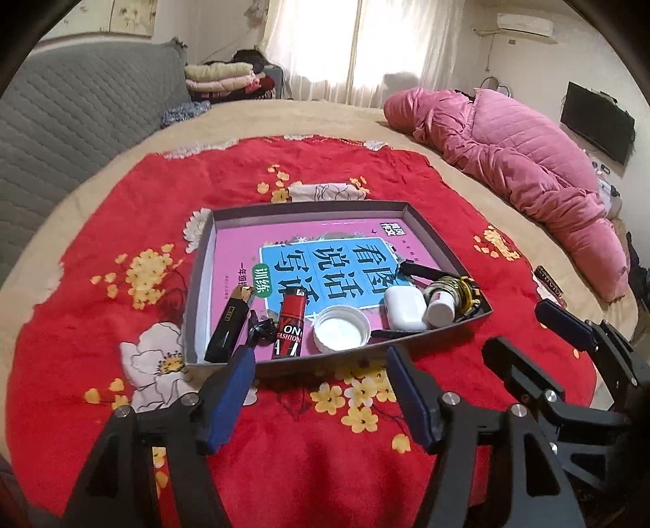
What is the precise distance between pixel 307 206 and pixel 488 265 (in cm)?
29.4

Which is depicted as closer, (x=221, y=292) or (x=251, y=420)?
(x=251, y=420)

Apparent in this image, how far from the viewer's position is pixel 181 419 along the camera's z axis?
6.3cm

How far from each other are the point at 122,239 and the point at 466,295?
46.1 centimetres

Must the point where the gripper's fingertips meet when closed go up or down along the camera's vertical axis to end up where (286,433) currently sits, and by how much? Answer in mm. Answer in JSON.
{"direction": "down", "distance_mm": 82}

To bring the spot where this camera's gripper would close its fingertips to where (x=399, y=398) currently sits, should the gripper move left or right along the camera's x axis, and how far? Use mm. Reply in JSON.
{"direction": "right", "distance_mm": 33}

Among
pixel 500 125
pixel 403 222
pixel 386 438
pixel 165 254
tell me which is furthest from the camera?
pixel 500 125

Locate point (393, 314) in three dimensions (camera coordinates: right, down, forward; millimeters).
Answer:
(68, 29, 230)

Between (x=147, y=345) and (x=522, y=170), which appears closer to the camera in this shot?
(x=147, y=345)

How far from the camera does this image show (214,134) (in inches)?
26.48

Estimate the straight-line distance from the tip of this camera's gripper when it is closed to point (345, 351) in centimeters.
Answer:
5.9

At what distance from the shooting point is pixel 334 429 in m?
0.176

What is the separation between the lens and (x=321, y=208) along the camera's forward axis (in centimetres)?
34.7

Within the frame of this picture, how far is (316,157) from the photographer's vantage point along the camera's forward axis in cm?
51.9

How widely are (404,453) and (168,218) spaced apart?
42.2 cm

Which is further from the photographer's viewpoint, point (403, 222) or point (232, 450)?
point (403, 222)

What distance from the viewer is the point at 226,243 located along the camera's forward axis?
304mm

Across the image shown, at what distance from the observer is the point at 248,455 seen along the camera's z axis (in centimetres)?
15.0

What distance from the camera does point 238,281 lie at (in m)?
0.263

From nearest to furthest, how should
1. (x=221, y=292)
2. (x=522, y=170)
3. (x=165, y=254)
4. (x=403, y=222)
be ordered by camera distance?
(x=221, y=292)
(x=165, y=254)
(x=403, y=222)
(x=522, y=170)

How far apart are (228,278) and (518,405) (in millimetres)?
272

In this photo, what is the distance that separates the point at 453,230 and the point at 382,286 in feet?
0.739

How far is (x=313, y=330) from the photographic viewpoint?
0.230 m

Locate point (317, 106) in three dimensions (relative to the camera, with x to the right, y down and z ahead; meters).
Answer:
(-0.030, -1.053, 1.202)

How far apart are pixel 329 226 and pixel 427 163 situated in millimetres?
475

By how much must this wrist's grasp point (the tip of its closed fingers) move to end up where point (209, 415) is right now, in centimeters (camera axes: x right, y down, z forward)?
(-3.7, 0.9, -6.2)

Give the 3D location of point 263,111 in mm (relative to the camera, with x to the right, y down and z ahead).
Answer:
(-294, -874, 1013)
